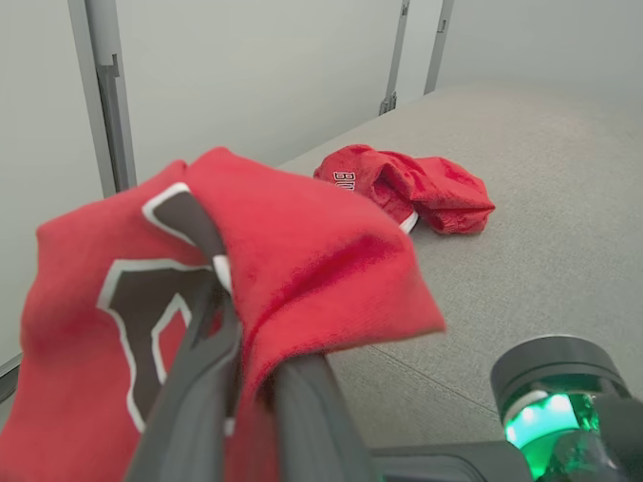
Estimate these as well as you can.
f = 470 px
With the point at (307, 374) as zero, what's the depth of the point at (122, 340) in millimetres? Leave out the unit.
37
The point at (556, 82) and the point at (25, 464): which is further from the camera?
point at (556, 82)
Along the viewing direction, how far away is the point at (393, 127) in millimetres? Leave out the unit.
878
Compare the depth of the point at (41, 4) and the point at (418, 59). Which is farther?
point at (418, 59)
